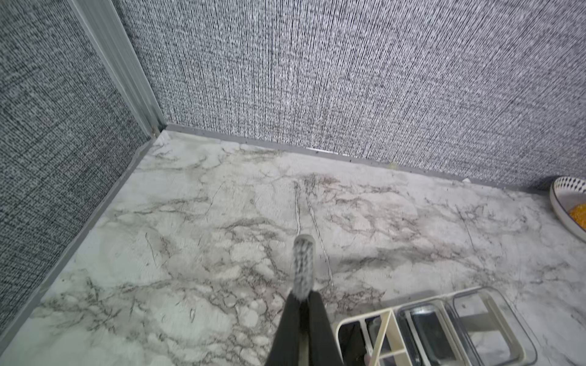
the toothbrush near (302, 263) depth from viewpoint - 83 mm
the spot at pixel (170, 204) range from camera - 383 mm
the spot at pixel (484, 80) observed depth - 392 mm
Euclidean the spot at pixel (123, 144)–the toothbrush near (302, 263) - 549 mm
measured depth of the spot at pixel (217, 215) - 384 mm
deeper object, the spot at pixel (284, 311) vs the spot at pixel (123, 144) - the spot at pixel (123, 144)
